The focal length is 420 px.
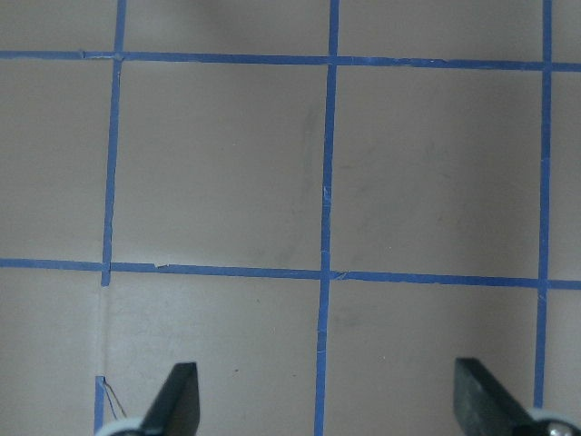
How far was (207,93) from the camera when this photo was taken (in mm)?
476

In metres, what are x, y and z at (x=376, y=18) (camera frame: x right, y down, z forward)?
(0.094, -0.223, 0.471)

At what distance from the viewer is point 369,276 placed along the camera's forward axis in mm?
467

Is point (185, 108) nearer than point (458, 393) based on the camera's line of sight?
No

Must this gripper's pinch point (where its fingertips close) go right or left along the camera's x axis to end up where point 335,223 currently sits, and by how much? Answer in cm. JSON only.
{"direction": "right", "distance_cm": 3.6}

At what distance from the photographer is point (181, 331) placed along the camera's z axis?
0.473 meters

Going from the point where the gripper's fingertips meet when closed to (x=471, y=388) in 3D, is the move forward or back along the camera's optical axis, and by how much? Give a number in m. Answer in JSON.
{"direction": "back", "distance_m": 0.029}

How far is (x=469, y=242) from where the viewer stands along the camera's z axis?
46.4cm

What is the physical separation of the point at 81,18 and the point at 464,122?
0.450 meters

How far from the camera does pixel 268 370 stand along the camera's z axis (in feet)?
1.539

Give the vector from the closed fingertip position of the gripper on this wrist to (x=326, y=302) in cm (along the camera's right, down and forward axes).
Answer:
(2.6, 3.7, 30.8)

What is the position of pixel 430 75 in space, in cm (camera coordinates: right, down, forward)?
(15.3, -15.8, 46.8)

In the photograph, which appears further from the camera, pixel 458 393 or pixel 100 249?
pixel 100 249

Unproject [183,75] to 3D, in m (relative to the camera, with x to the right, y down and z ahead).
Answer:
(-0.123, -0.161, 0.477)

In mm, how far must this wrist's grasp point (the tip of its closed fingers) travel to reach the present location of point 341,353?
323

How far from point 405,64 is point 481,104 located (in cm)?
9.5

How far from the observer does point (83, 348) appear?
18.74 inches

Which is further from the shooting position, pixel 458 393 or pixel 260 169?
pixel 260 169

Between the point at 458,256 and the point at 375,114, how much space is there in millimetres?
182

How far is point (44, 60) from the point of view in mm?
483

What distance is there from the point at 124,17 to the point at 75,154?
166mm

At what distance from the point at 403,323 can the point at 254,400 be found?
0.185m

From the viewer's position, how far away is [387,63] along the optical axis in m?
0.470

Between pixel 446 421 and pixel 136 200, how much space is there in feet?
1.383

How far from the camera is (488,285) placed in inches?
18.23
